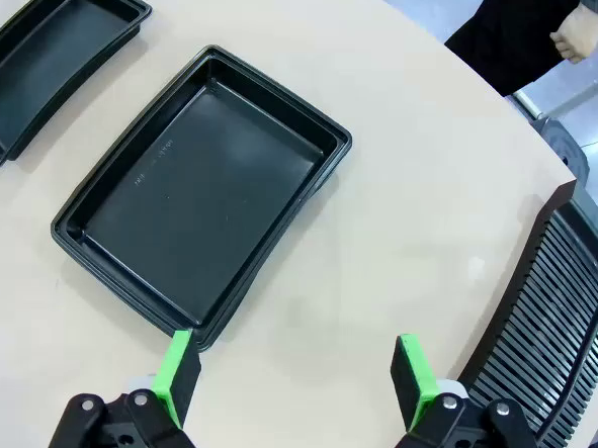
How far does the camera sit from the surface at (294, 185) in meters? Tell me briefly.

0.277 m or so.

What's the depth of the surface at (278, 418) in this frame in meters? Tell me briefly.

Depth: 0.241 m.

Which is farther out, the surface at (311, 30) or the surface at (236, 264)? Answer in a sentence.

The surface at (311, 30) is further away.

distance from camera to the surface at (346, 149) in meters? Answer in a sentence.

The camera is 0.259 m from the surface at (346, 149).

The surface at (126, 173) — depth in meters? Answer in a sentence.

Its depth is about 0.253 m.

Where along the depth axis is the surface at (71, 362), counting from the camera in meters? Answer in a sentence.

It's about 0.221 m away.

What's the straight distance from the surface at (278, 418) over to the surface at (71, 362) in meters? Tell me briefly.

approx 0.164 m

